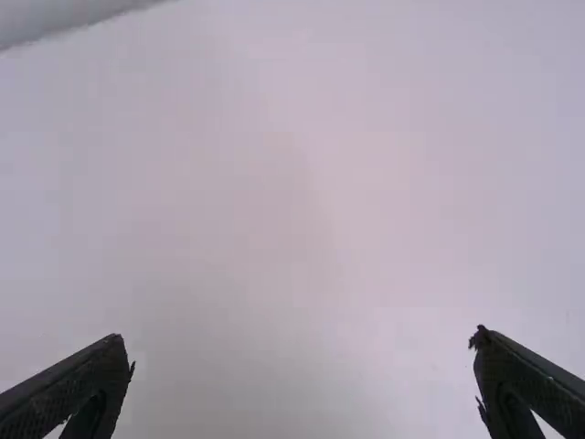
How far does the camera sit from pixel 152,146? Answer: 239 millimetres
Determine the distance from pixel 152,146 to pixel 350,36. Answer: 176 millimetres
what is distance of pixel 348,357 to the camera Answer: 187 millimetres
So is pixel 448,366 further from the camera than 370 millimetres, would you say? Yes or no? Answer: no
